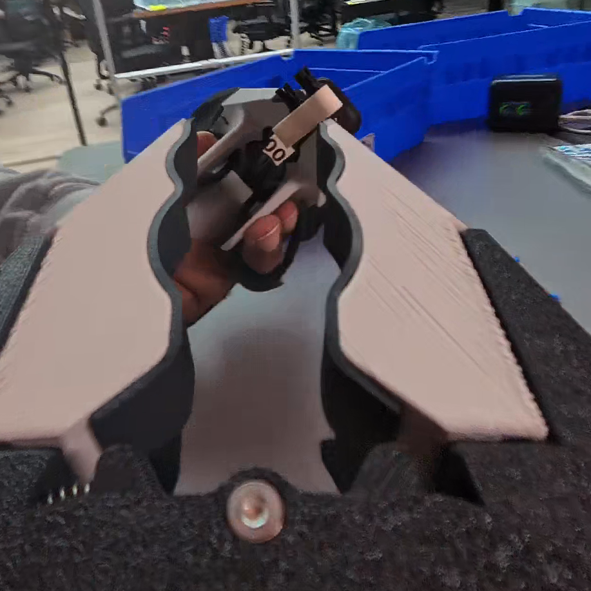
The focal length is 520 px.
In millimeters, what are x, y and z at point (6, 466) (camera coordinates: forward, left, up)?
(63, 33, -18)

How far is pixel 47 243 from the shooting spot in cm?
8.9

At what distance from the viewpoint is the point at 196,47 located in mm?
2929

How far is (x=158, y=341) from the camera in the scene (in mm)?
76

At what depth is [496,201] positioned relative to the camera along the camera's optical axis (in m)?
0.453

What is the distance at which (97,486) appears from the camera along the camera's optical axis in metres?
0.063

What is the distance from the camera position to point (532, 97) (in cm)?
56.1

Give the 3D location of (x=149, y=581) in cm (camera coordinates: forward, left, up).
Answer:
(5.3, 1.4, -2.4)

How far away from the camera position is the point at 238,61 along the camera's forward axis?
2.363 meters

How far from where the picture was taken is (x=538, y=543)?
58 mm

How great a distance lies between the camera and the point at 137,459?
0.064 m
